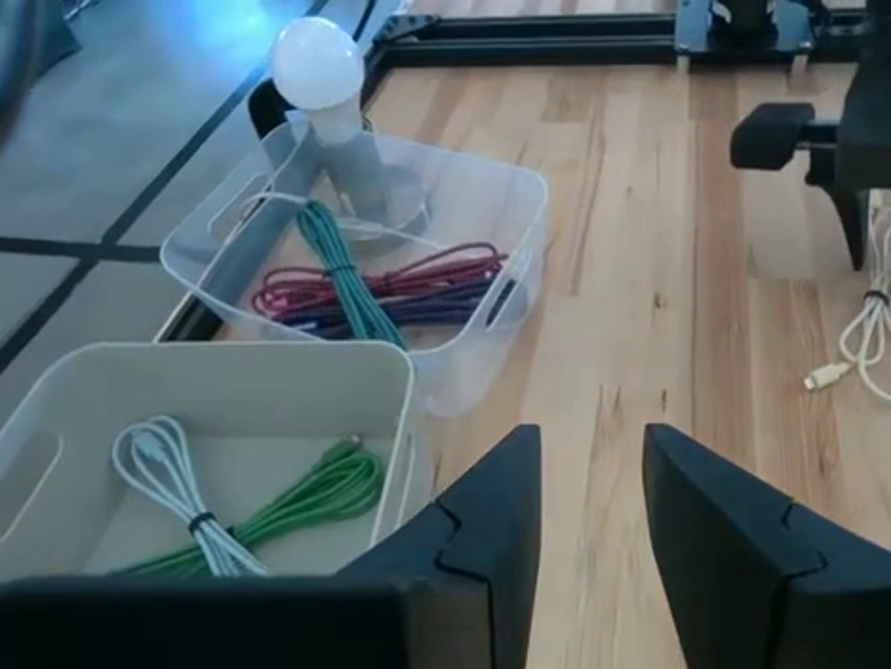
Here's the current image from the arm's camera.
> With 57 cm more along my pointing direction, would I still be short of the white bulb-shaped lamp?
no
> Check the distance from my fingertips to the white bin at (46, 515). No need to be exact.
33 cm
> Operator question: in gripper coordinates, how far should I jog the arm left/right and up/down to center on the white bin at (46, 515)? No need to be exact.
left by 25 cm / down by 12 cm
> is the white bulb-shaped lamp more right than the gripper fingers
no
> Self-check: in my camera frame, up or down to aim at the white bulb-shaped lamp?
up
